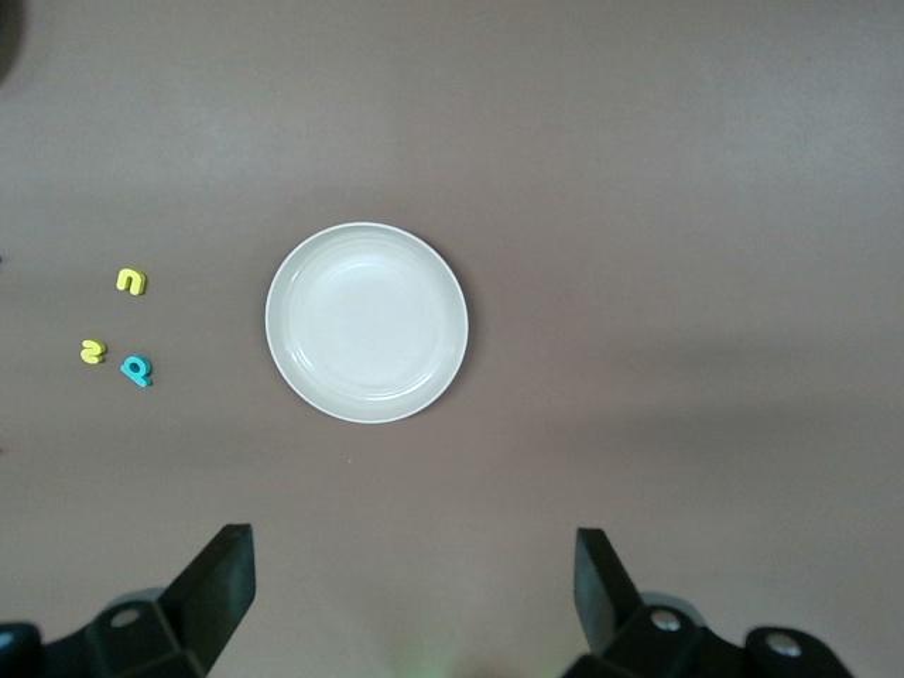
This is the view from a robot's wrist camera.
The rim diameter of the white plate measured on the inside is 7.4 inches.
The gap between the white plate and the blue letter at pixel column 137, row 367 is 5.5 inches.
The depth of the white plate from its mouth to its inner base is 0.6 inches.
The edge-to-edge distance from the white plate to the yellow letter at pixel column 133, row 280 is 5.3 inches.
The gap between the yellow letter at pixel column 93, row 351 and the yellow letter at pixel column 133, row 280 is 2.4 inches.
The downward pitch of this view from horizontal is 78 degrees.
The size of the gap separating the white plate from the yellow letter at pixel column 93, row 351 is 7.2 inches.
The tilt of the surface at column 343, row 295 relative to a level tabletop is 1 degree.
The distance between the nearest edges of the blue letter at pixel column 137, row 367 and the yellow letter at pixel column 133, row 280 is 2.5 inches.
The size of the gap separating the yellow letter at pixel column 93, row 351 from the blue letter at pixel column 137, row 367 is 0.9 inches.
